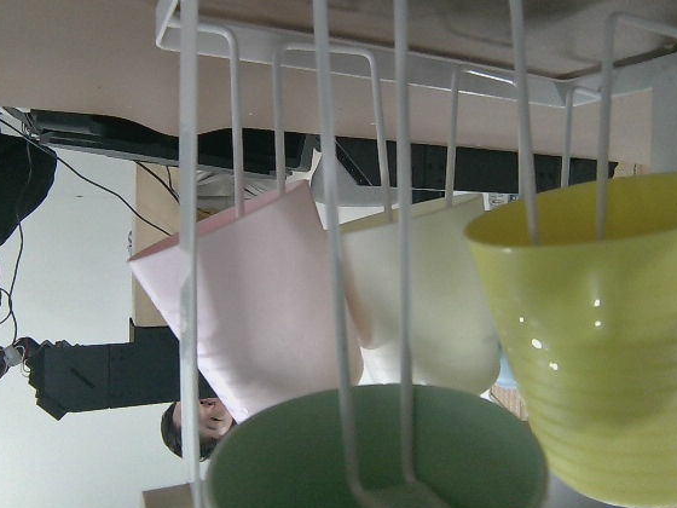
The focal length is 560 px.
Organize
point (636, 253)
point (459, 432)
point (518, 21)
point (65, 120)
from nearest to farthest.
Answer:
point (636, 253) → point (459, 432) → point (518, 21) → point (65, 120)

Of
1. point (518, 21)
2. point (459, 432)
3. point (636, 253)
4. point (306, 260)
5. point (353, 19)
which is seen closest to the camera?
point (636, 253)

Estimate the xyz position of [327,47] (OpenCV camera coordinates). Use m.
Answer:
(-0.003, -0.058, 0.157)

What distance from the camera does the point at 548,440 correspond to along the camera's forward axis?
174 mm

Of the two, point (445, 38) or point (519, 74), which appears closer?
point (519, 74)

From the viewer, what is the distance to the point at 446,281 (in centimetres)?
22.9

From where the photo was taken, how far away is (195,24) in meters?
0.172

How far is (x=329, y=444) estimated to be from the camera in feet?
0.556

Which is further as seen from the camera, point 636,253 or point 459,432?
point 459,432

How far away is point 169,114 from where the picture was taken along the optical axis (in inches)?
16.97

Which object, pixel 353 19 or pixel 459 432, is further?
pixel 353 19

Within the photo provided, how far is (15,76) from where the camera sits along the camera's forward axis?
34.1cm

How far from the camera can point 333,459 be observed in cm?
16.9

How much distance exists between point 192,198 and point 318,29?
62 mm

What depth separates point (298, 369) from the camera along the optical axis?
0.702 feet

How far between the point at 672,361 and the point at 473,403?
0.173 feet

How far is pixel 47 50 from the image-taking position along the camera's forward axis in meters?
0.286

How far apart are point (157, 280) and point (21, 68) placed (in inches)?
7.81

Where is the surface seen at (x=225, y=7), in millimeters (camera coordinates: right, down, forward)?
(-45, -98, 223)

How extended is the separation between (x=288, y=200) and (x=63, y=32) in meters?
0.143

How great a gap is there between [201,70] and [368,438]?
233mm

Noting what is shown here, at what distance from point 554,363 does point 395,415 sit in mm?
48

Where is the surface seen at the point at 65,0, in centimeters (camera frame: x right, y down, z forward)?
(-10.8, -10.1, 22.0)
